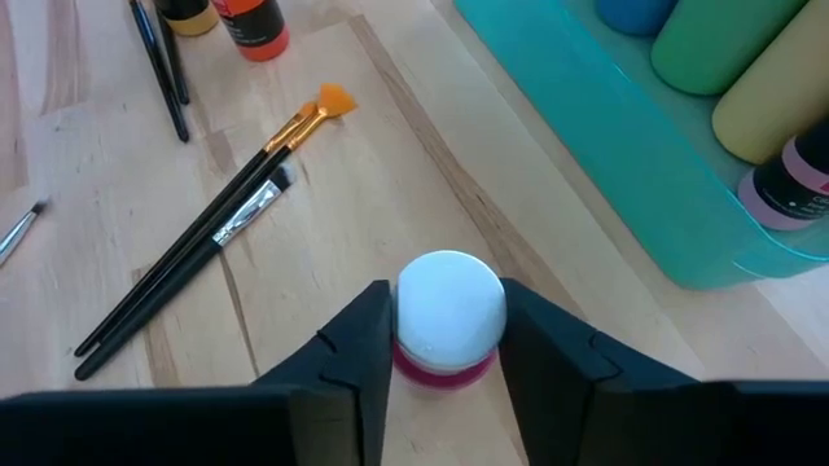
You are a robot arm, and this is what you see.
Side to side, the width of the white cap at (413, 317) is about 2.4 cm.
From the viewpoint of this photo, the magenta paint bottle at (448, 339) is 9.0 cm away.
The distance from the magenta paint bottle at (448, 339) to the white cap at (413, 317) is 0.9 cm.
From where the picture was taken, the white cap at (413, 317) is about 9.1 cm away.
